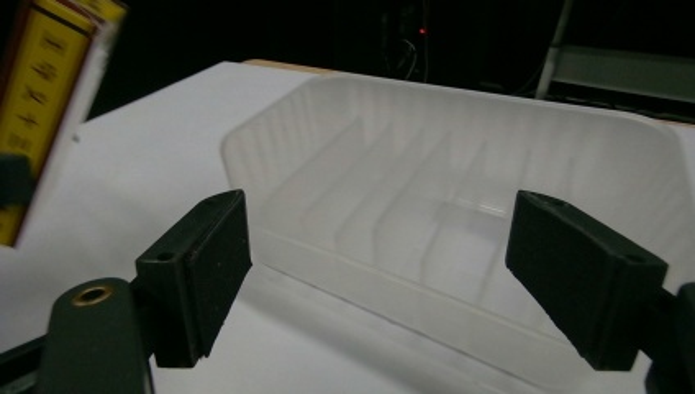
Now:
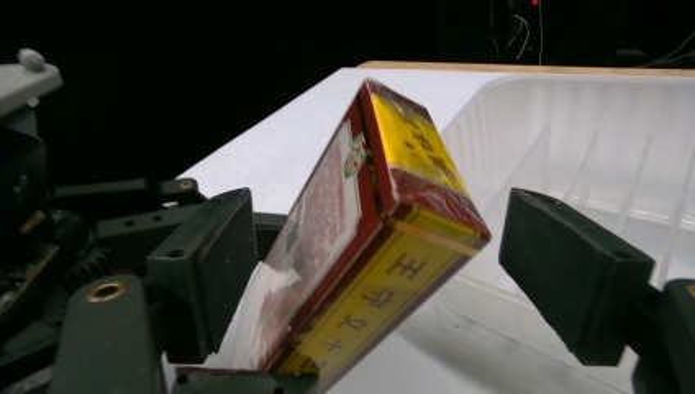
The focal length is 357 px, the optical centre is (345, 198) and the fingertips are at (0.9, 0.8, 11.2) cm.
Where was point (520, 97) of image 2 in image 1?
[339, 92]
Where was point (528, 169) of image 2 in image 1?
[338, 150]
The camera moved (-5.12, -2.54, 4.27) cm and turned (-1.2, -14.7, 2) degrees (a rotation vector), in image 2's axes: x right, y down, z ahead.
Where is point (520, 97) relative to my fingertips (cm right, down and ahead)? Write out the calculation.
In image 1: (339, 92)
Lens distortion: small
Corrected for the turn = (339, 92) rotated by (1.2, 14.7, -2) degrees = (428, 79)
Disparity in x = 428 - 520 = -92 px
Pixels from centre = 428 - 345 = 83 px
Depth = (focal length * move right - pixels from centre * move ahead) / disparity = (357 * (-5.12) - 83 * 4.27) / (-92) = (-1827.84 - 354.41) / (-92) = -2182.25 / (-92) = 23.7 cm
Right of the camera = (x - centre x) * depth / focal length = (520 - 345) * 23.7 / 357 = 11.6 cm
Down from the camera = (y - centre y) * depth / focal length = (97 - 198) * 23.7 / 357 = -6.7 cm
Offset = (right, down, depth) - fingertips = (11.6, -6.7, 23.7) - (0.9, 0.8, 11.2) = (10.7, -7.5, 12.5) cm
Would the fingertips close on that exact spot? no
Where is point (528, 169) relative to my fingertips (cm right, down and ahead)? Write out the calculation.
In image 1: (338, 150)
Lens distortion: small
Corrected for the turn = (338, 150) rotated by (1.2, 14.7, -2) degrees = (429, 140)
Disparity in x = 429 - 528 = -99 px
Pixels from centre = 429 - 345 = 84 px
Depth = (focal length * move right - pixels from centre * move ahead) / disparity = (357 * (-5.12) - 84 * 4.27) / (-99) = (-1827.84 - 358.68) / (-99) = -2186.52 / (-99) = 22.1 cm
Right of the camera = (x - centre x) * depth / focal length = (528 - 345) * 22.1 / 357 = 11.3 cm
Down from the camera = (y - centre y) * depth / focal length = (169 - 198) * 22.1 / 357 = -1.8 cm
Offset = (right, down, depth) - fingertips = (11.3, -1.8, 22.1) - (0.9, 0.8, 11.2) = (10.4, -2.6, 10.9) cm
Would the fingertips close on that exact spot? no
